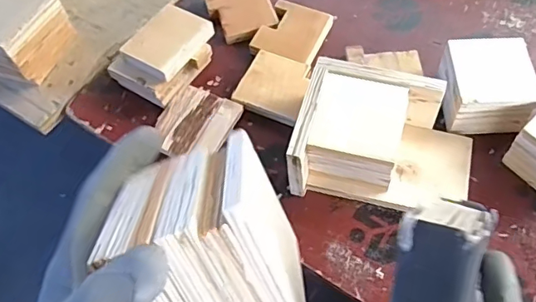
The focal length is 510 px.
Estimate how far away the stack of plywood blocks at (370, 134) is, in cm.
56.0
